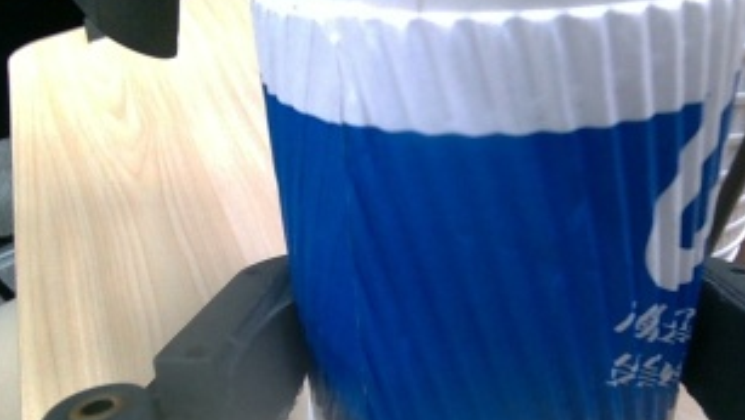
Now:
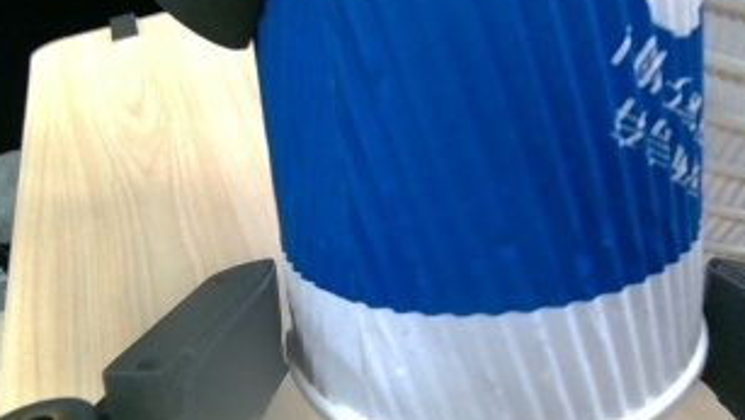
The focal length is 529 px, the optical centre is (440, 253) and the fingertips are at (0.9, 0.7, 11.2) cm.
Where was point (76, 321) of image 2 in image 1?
[85, 320]
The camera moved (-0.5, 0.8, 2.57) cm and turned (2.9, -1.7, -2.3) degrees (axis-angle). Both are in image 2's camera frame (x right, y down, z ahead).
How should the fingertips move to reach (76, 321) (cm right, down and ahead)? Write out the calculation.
Same point in image 1: (85, 320)
Lens distortion: small
Corrected for the turn = (85, 320) rotated by (-2.9, 1.7, 2.3) degrees = (102, 332)
Disparity in x = 102 - 76 = 26 px
Pixels from centre = 102 - 440 = -338 px
Depth = (focal length * move right - pixels from centre * move ahead) / disparity = (529 * (-0.5) - (-338) * 2.57) / 26 = (-264.5 - (-868.66)) / 26 = 604.16 / 26 = 23.2 cm
Right of the camera ≈ -16.1 cm
Down from the camera ≈ 3.0 cm
Offset = (right, down, depth) - fingertips = (-16.1, 3.0, 23.2) - (0.9, 0.7, 11.2) = (-17.0, 2.3, 12.0) cm
Would the fingertips close on that exact spot? no
